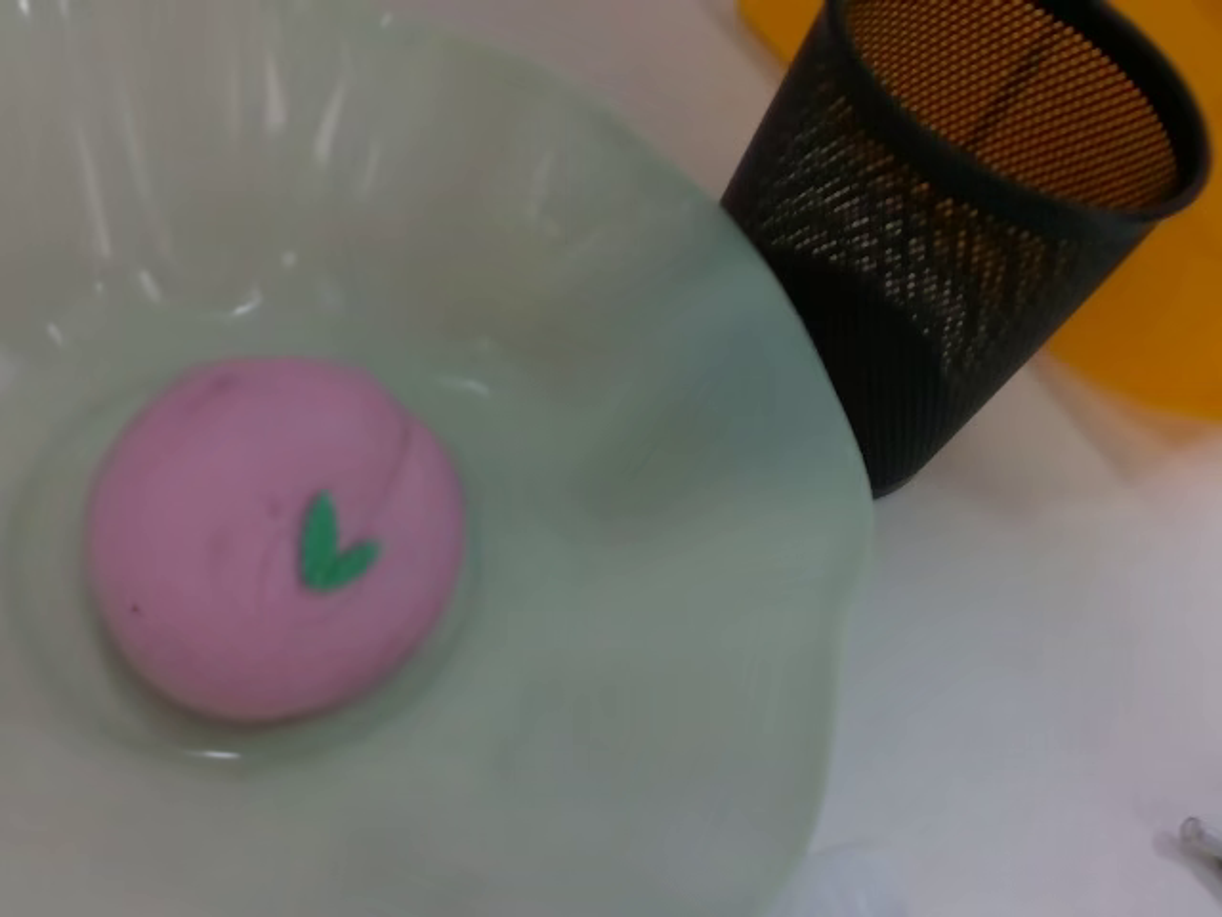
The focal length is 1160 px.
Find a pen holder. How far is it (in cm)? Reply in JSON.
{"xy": [957, 163], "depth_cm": 20.6}
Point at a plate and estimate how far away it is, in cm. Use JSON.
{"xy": [239, 180], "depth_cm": 26.1}
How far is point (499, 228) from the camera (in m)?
0.269
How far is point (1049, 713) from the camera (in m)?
0.276
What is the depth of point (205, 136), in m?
0.254
